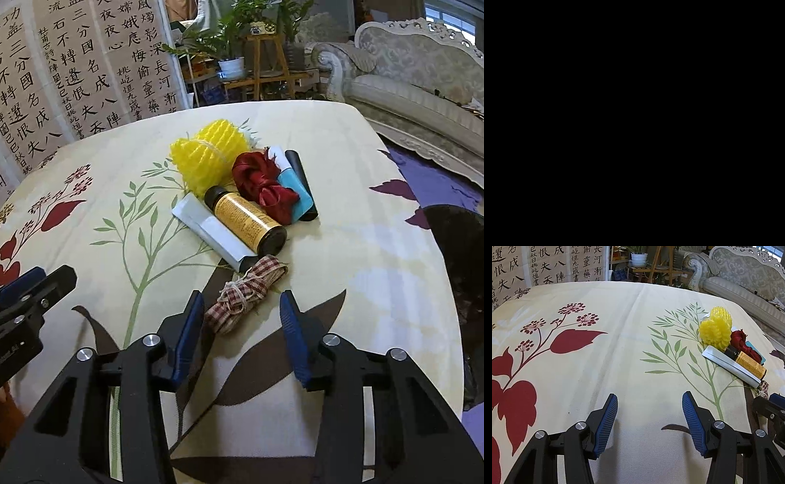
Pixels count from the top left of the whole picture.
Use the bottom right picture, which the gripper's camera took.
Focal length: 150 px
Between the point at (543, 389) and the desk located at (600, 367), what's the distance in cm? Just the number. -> 7.3
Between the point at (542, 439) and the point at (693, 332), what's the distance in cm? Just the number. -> 24.1
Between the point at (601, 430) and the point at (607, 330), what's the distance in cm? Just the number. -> 16.4
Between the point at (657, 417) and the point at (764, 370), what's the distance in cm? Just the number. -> 16.4
